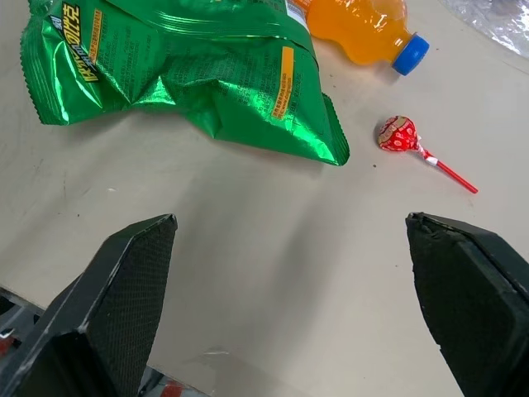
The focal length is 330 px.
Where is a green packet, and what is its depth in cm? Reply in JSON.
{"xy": [230, 64], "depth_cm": 17.3}
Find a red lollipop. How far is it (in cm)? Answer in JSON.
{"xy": [397, 136], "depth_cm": 22.1}
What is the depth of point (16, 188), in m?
0.170
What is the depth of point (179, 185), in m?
0.189
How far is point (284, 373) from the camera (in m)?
0.171
